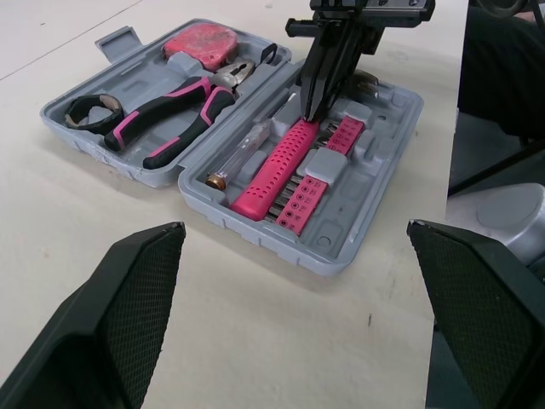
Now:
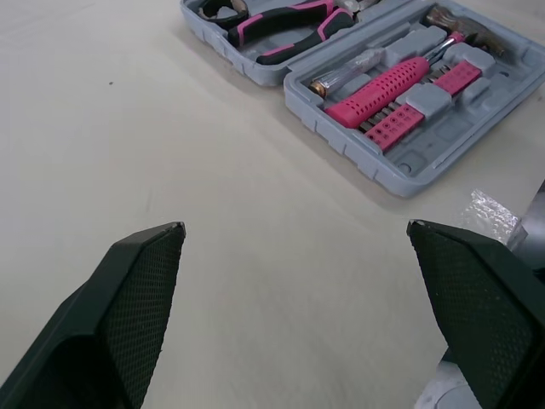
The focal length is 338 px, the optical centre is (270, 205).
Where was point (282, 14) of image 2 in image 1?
[160, 106]
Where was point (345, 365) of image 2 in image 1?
out of view
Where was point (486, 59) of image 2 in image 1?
[364, 110]
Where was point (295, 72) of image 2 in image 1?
[188, 168]
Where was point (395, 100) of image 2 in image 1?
[296, 172]
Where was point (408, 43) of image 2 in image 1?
[292, 109]
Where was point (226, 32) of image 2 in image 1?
[101, 138]
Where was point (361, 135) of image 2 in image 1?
[273, 225]
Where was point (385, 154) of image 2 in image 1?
[301, 236]
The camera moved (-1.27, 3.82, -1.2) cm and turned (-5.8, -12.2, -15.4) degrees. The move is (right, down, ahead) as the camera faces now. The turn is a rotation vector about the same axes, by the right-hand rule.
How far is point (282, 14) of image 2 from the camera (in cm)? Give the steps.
Same point in image 1: (160, 106)
Lens distortion: small
With the camera's turn undone = (160, 106) rotated by (5.8, 12.2, 15.4) degrees = (266, 56)
Parallax in y = 56 − 14 = 42 px
Pixels from centre = 56 − 205 = -149 px
Depth = (focal length × move down − pixels from centre × move ahead) ÷ parallax = (338 × 3.82 − (-149) × (-1.2)) ÷ 42 = (1291.16 − 178.8) ÷ 42 = 1112.36 ÷ 42 = 26.5 cm
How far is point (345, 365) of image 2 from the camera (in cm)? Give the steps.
Same point in image 1: out of view, so can't triangulate
Estimated depth ≈ 14.8 cm
